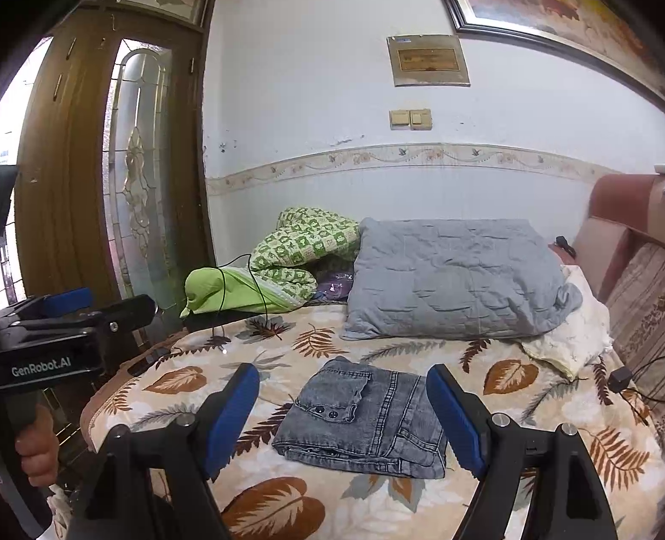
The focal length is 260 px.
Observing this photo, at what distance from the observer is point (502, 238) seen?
2.109 ft

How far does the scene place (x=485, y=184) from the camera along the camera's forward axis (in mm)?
886

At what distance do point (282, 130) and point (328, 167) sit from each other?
0.315 metres

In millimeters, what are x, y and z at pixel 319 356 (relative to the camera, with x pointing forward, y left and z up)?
(605, 33, -206)

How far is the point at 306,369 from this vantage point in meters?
0.553

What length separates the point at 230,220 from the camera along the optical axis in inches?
53.23

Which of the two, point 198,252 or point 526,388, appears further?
point 198,252

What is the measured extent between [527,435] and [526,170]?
3.748 feet

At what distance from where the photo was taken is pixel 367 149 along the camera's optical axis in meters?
1.022

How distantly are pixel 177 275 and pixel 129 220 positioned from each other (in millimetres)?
379

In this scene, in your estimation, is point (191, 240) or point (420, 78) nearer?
point (420, 78)

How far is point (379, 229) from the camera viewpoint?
0.814m

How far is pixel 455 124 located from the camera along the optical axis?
86.5 cm

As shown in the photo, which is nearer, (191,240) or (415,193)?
(415,193)

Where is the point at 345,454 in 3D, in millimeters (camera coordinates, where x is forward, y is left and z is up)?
(293, -16, -249)

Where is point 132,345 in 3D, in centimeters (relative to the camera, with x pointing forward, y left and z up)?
(83.3, 85.1, -29.2)

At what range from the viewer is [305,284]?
841 mm

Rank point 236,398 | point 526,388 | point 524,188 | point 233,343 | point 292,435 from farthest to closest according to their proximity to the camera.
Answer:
point 524,188
point 233,343
point 526,388
point 292,435
point 236,398

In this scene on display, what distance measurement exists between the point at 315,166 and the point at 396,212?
41.2cm

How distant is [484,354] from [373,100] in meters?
1.047

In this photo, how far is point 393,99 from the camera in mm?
923

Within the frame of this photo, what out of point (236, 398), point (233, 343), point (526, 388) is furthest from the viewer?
point (233, 343)

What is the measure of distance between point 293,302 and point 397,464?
0.591 m
